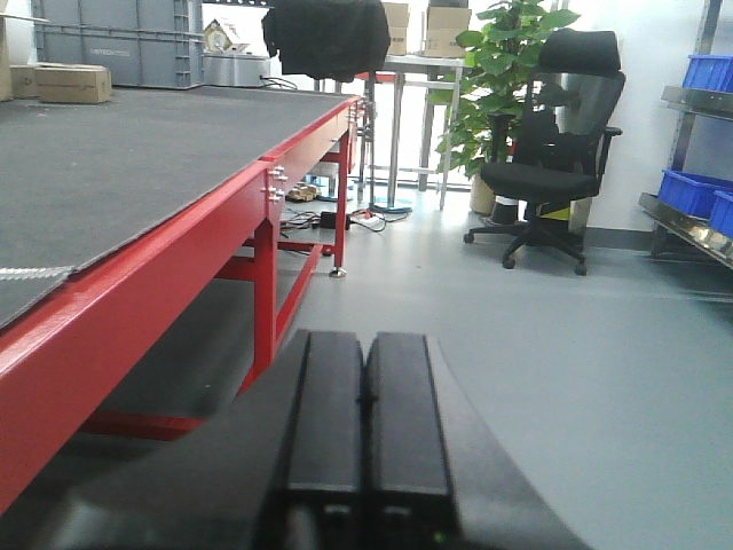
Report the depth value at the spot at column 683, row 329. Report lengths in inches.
The spot at column 683, row 329 sits about 89.4 inches away.
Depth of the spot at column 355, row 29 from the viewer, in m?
2.589 metres, roughly.
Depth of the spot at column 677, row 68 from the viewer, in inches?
About 116.2 inches from the camera.
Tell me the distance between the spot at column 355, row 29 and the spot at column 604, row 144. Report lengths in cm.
approx 138.4 centimetres
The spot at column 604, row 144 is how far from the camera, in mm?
The depth is 2899 millimetres.
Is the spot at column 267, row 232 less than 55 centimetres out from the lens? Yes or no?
no
